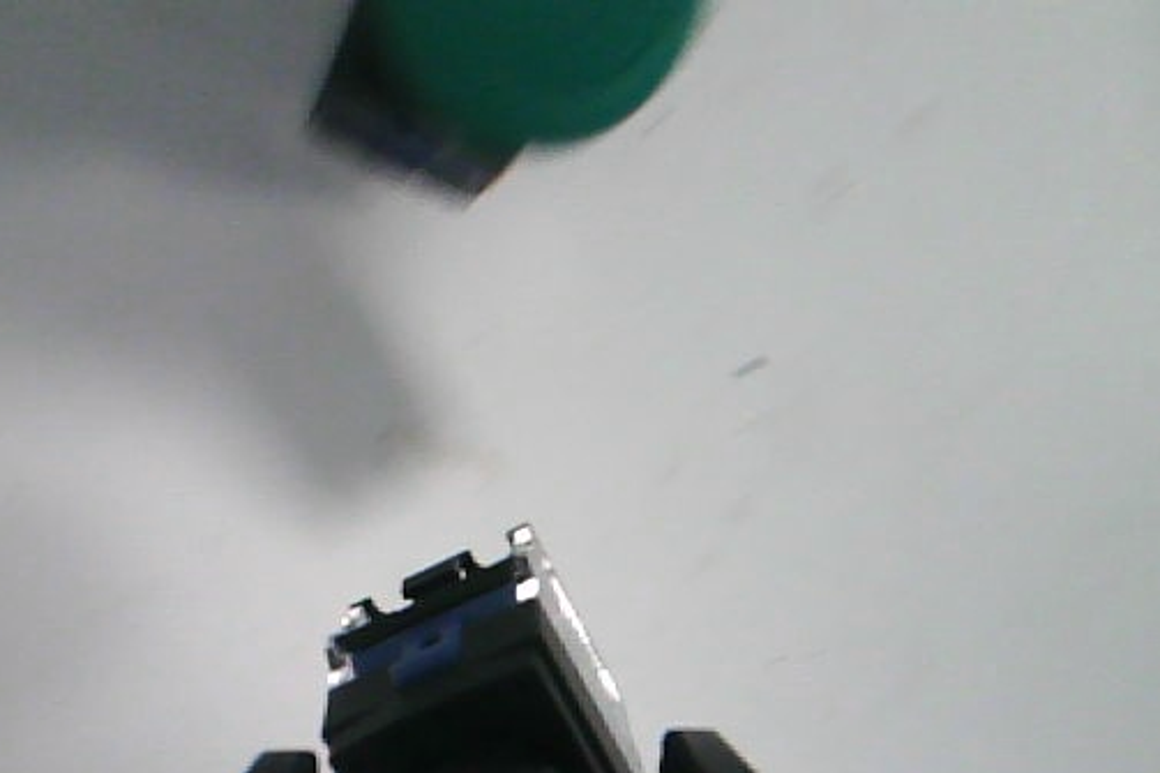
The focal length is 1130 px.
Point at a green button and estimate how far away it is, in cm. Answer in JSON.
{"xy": [520, 70], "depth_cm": 12.8}
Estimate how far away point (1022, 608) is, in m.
0.257
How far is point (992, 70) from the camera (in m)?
0.220
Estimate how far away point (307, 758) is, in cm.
10.9
